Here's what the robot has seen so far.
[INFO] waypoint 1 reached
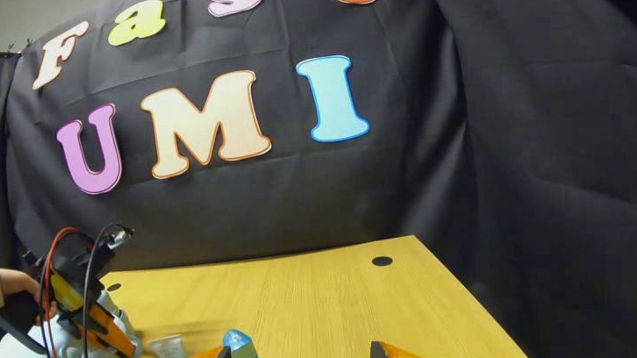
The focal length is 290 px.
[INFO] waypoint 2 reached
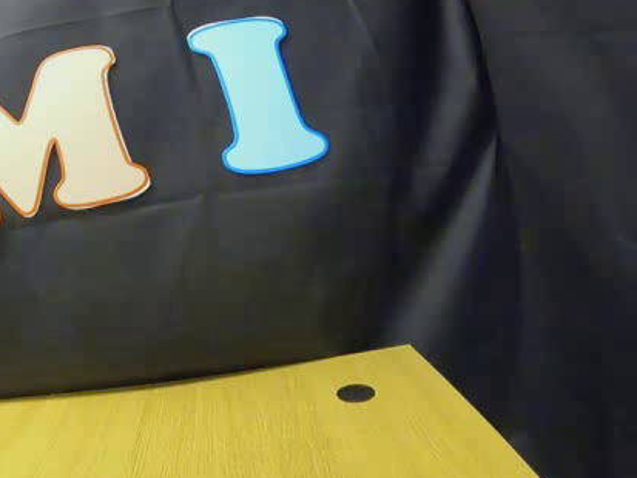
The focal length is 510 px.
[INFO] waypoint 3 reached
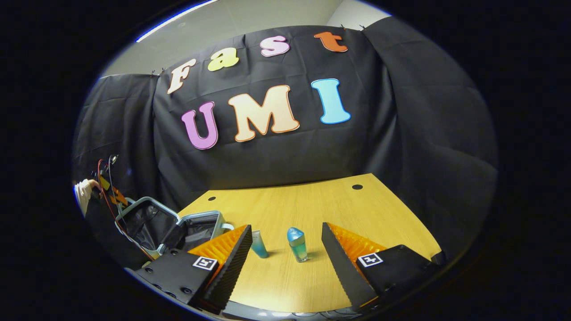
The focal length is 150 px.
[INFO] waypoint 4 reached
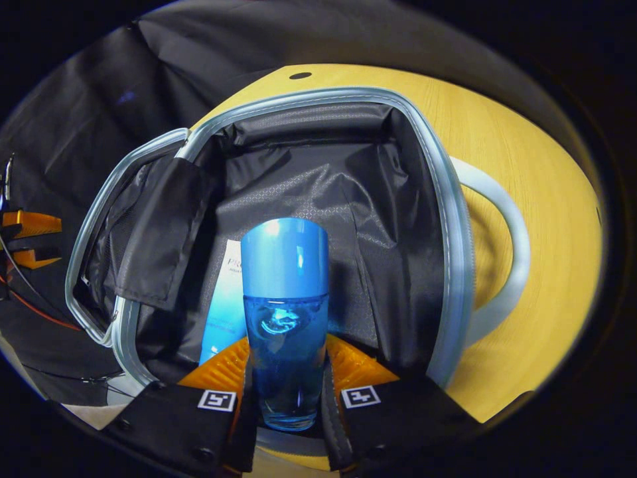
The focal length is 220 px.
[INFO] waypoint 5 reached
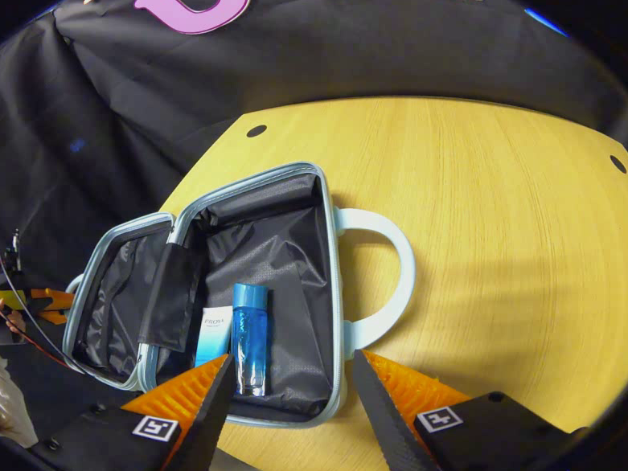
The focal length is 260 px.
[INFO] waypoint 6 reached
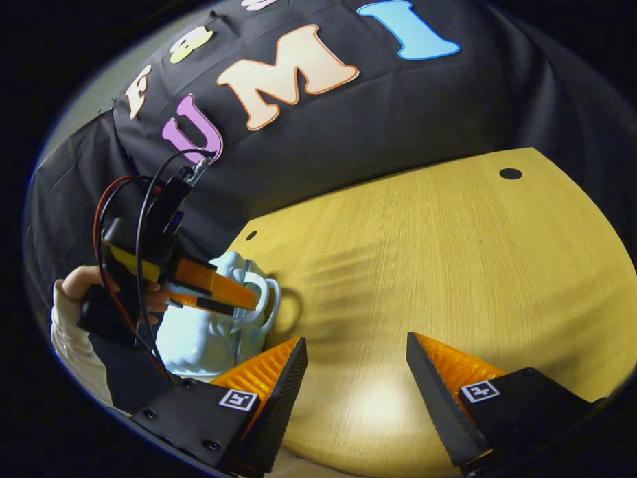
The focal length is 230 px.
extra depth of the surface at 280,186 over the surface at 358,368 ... 51.1 cm.
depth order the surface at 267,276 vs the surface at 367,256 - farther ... The surface at 267,276.
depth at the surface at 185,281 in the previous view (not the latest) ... 30.2 cm.
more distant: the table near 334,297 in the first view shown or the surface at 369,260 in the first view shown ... The surface at 369,260 in the first view shown.
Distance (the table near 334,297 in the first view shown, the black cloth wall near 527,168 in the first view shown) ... 68.7 cm.
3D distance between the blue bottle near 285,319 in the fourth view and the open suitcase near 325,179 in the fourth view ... 14.6 cm.
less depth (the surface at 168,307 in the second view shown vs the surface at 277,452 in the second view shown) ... The surface at 277,452 in the second view shown.
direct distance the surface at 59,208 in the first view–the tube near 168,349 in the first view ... 98.0 cm.
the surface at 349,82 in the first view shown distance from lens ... 85.9 cm.
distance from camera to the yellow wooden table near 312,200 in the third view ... 64.0 cm.
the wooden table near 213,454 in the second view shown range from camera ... 55.5 cm.
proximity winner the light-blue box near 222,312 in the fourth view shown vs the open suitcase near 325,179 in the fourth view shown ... The light-blue box.
